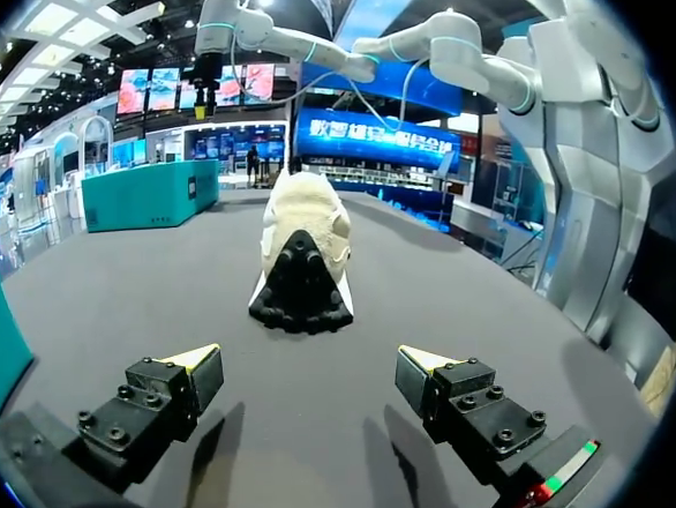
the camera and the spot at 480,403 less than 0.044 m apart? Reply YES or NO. NO.
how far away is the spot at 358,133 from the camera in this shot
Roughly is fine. 2.29 m.
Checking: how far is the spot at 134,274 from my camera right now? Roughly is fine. 0.24 m.
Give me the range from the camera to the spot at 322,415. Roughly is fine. 0.12 m.
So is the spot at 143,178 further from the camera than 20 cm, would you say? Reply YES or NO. YES.
